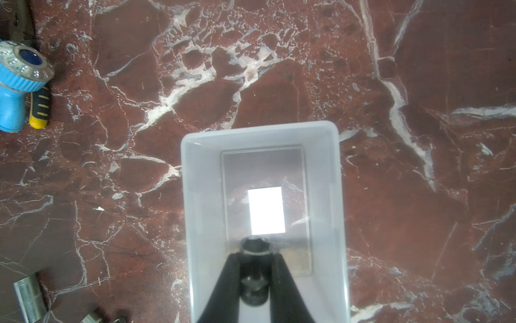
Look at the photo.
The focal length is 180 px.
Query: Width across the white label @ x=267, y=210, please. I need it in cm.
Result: 4
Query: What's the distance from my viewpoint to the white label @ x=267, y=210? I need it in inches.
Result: 8
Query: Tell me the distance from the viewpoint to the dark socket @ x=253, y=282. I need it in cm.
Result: 7
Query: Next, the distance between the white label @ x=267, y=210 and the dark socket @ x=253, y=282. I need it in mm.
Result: 124
